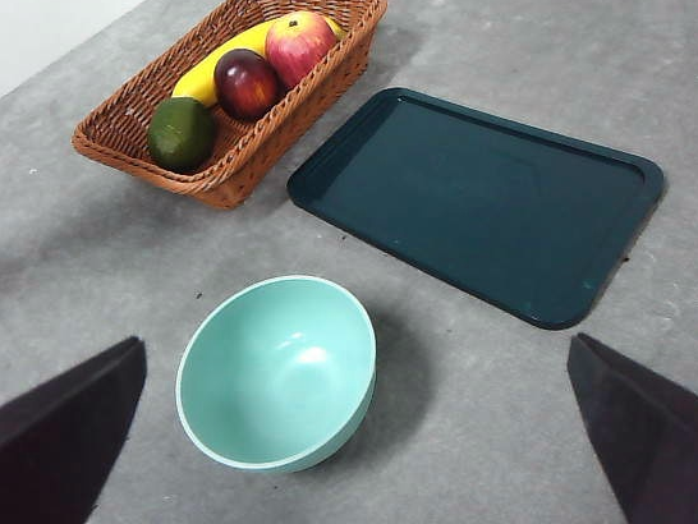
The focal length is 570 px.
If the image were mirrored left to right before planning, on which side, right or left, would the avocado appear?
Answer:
right
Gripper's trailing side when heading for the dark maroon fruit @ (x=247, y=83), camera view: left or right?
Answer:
right
